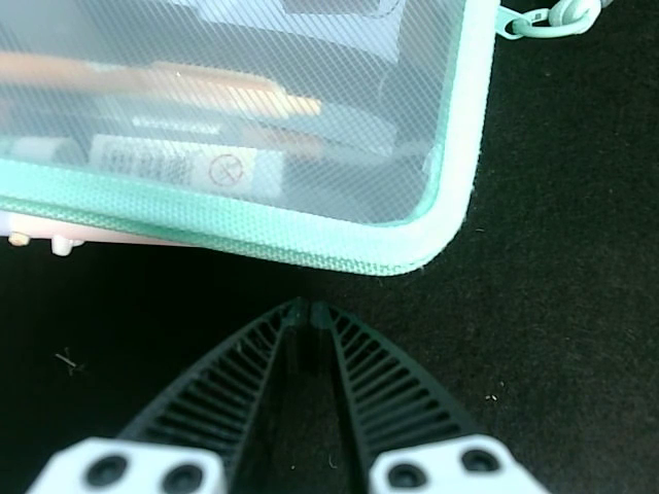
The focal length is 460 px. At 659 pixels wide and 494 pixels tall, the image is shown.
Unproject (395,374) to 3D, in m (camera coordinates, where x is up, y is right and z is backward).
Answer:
(-0.028, 0.012, -0.104)

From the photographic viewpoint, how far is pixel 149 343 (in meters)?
0.156

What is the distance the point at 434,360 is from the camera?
0.157 meters

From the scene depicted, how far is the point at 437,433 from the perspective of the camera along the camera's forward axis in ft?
0.284

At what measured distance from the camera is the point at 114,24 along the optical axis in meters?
0.164

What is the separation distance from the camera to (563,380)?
15.5cm

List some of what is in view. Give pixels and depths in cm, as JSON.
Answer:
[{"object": "round crossed-out sign", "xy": [223, 168], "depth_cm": 15.3}]

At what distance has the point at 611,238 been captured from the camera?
0.527ft

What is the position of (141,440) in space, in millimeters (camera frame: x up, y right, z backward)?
(-35, -36, -84)

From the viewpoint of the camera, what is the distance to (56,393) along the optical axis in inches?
6.03

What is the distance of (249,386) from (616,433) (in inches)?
4.94

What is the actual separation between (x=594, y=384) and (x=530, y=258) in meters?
0.046

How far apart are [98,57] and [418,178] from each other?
118 millimetres

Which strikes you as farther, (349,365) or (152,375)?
(152,375)

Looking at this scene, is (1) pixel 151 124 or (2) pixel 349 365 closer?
(2) pixel 349 365

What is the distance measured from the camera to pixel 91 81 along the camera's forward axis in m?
0.160

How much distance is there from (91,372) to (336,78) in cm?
12.8

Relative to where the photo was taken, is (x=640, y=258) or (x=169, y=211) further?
(x=640, y=258)
